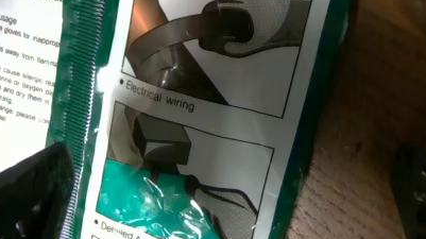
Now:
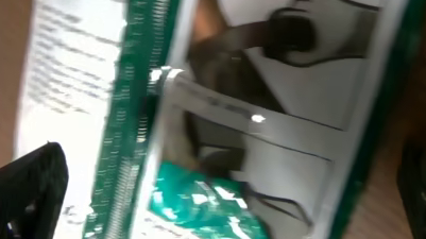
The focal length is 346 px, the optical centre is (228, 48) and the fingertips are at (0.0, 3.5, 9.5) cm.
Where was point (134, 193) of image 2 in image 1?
[81, 196]
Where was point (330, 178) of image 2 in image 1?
[272, 166]
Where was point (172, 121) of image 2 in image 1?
[115, 119]
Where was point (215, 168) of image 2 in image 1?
[160, 163]
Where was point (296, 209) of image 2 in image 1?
[242, 199]
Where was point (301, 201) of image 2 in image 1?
[246, 190]
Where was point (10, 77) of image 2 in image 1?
out of view
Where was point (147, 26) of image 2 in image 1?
[85, 23]
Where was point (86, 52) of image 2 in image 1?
[25, 54]
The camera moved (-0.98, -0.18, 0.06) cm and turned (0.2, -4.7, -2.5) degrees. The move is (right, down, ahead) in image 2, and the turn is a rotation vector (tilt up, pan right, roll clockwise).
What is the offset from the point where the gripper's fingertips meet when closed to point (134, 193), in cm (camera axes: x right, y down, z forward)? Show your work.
In image 1: (81, 196)
Lens distortion: small
Without the rotation = (81, 196) rotated by (-0.2, 4.7, 2.5) degrees = (107, 187)
Parallax in x = 107 - 134 = -27 px
Pixels from centre = 107 - 228 = -121 px
Depth = (focal length * move right - pixels from centre * move ahead) / parallax = (346 * (-0.98) - (-121) * 0.06) / (-27) = (-339.08 - (-7.26)) / (-27) = -331.82 / (-27) = 12.3 cm
Right of the camera = (x - centre x) * depth / focal length = (134 - 228) * 12.3 / 346 = -3.3 cm
Down from the camera = (y - centre y) * depth / focal length = (193 - 48) * 12.3 / 346 = 5.2 cm
From the fingertips = (right, down, depth) - fingertips = (-3.3, 5.2, 12.3) - (0.0, 3.5, 9.5) = (-3.3, 1.7, 2.8) cm
Would closing now pinch that exact spot? no
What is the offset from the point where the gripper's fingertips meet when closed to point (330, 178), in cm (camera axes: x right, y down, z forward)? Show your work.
In image 1: (272, 166)
Lens distortion: small
Without the rotation = (272, 166) rotated by (-0.2, 4.7, 2.5) degrees = (296, 171)
Parallax in x = 296 - 330 = -34 px
Pixels from centre = 296 - 228 = 68 px
Depth = (focal length * move right - pixels from centre * move ahead) / parallax = (346 * (-0.98) - 68 * 0.06) / (-34) = (-339.08 - 4.08) / (-34) = -343.16 / (-34) = 10.1 cm
Right of the camera = (x - centre x) * depth / focal length = (330 - 228) * 10.1 / 346 = 3.0 cm
Down from the camera = (y - centre y) * depth / focal length = (178 - 48) * 10.1 / 346 = 3.8 cm
From the fingertips = (right, down, depth) - fingertips = (3.0, 3.8, 10.1) - (0.0, 3.5, 9.5) = (3.0, 0.3, 0.6) cm
Would closing now pinch that exact spot? maybe
